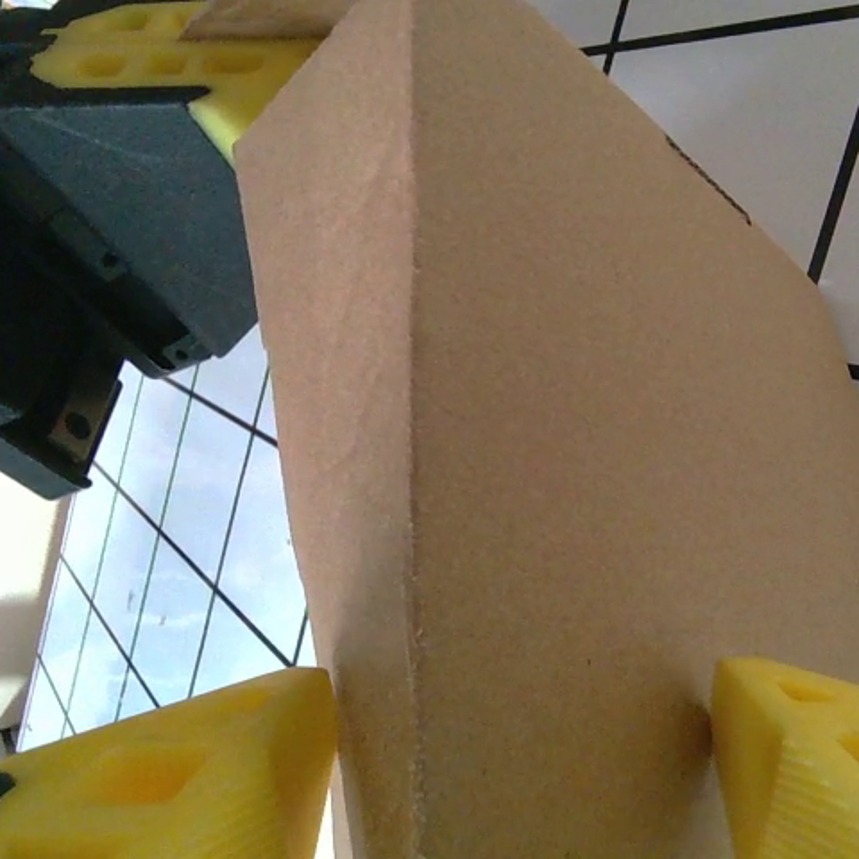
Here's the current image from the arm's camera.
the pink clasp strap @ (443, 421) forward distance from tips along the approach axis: not in frame
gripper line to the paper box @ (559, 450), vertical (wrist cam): 1.3 inches up
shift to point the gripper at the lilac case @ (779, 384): no lilac case in this image
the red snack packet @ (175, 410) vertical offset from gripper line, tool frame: not in this picture
